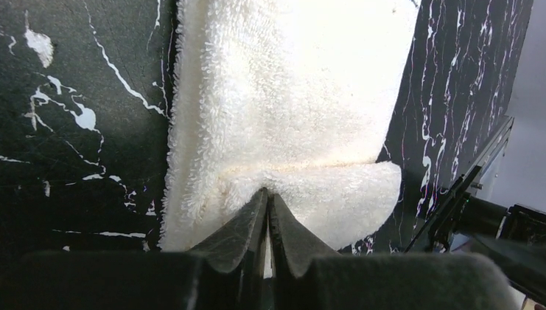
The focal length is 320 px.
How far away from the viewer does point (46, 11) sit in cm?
8.4

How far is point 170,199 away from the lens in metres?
0.12

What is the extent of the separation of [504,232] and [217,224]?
0.47 meters

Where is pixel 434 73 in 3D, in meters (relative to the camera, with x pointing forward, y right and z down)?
(0.291, 0.147, -0.074)

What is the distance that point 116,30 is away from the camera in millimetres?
97

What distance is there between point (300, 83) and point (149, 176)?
72 millimetres

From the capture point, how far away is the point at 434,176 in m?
0.38

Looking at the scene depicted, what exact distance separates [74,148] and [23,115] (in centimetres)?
1.6

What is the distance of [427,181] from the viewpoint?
14.38 inches

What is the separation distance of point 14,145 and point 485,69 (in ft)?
1.61

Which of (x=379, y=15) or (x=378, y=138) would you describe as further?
(x=378, y=138)

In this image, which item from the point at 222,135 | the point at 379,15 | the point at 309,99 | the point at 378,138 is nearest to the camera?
the point at 222,135

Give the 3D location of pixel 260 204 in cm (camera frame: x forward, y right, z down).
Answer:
(12.1, -0.5, 1.9)

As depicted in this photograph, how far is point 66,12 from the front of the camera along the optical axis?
87 mm

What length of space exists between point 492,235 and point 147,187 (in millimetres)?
501

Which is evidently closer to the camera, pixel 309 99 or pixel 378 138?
pixel 309 99

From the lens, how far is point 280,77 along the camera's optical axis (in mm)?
127

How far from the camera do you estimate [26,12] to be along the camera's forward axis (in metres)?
0.08

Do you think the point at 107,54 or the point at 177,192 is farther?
the point at 177,192

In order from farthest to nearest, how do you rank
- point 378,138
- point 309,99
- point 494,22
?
point 494,22
point 378,138
point 309,99

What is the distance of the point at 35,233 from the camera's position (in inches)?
3.74

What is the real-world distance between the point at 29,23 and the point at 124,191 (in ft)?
0.19

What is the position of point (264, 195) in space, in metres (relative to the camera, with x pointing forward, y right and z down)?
(0.134, -0.004, 0.017)
